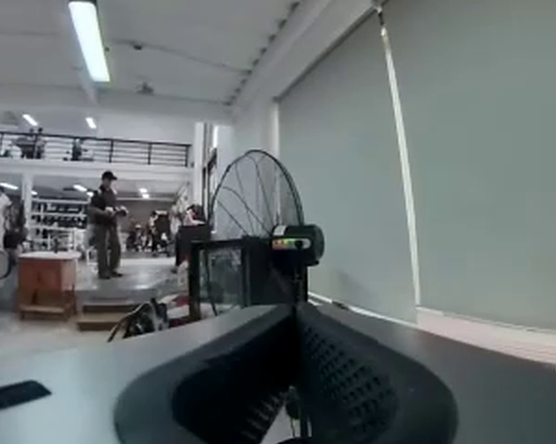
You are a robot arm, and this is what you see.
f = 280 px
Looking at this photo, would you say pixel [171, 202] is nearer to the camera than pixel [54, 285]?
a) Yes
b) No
b
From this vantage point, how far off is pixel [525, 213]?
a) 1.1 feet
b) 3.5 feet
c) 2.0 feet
b
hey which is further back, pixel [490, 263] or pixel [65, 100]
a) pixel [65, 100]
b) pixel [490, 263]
a
